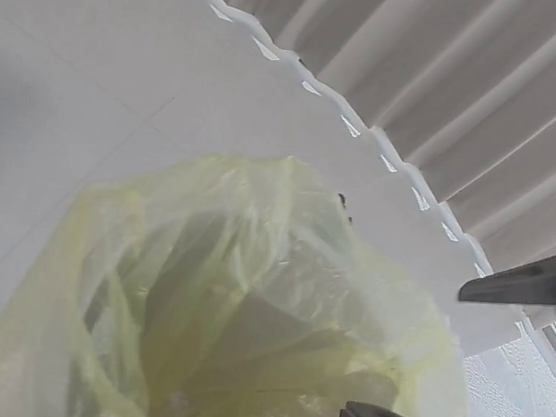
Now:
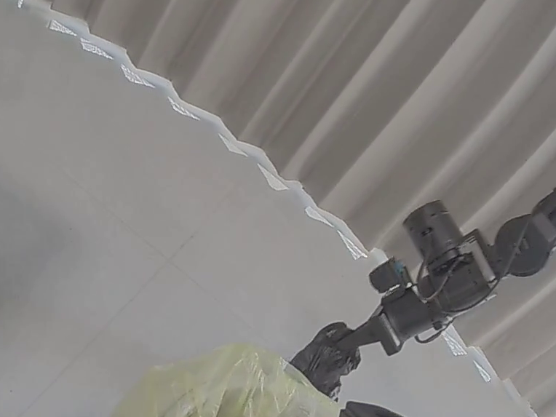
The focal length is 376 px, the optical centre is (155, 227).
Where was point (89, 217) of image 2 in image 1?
[54, 75]
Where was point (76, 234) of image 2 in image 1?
[37, 93]
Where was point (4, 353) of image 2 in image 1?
out of view
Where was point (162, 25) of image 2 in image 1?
out of view
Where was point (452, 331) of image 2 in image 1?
[447, 212]
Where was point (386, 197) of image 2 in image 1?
[390, 72]
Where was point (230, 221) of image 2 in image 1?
[217, 85]
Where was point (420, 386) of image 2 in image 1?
[419, 271]
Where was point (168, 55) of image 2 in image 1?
out of view
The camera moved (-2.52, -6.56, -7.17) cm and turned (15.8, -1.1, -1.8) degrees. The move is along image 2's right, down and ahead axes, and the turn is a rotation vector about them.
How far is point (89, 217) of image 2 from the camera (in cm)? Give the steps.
In image 1: (54, 75)
Lens distortion: too large to triangulate
Depth ~ 68.1 cm
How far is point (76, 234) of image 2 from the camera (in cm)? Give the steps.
In image 1: (37, 93)
Lens distortion: too large to triangulate
Depth ~ 63.4 cm
